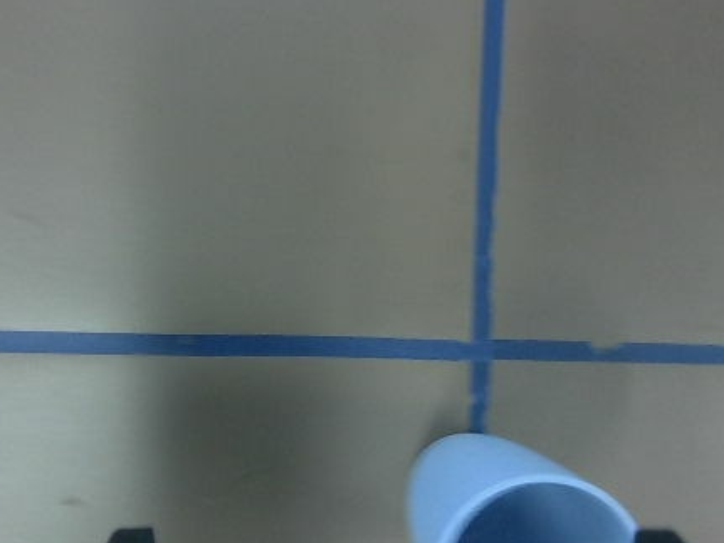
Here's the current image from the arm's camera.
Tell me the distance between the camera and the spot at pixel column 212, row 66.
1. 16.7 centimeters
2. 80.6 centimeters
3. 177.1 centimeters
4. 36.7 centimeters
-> 4.
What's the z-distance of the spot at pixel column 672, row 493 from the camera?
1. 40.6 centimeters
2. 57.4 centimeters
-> 1.
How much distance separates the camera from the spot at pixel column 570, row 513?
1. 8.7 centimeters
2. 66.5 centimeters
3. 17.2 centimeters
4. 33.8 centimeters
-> 4.
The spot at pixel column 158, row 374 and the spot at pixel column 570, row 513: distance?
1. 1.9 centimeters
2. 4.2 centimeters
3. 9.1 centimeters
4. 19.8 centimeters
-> 4.
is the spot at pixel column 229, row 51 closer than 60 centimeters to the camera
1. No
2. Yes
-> 2.
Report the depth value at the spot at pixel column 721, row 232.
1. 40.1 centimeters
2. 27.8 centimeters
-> 1.
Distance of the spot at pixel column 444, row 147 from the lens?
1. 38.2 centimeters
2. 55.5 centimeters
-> 1.
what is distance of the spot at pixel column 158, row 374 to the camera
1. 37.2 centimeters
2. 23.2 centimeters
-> 1.
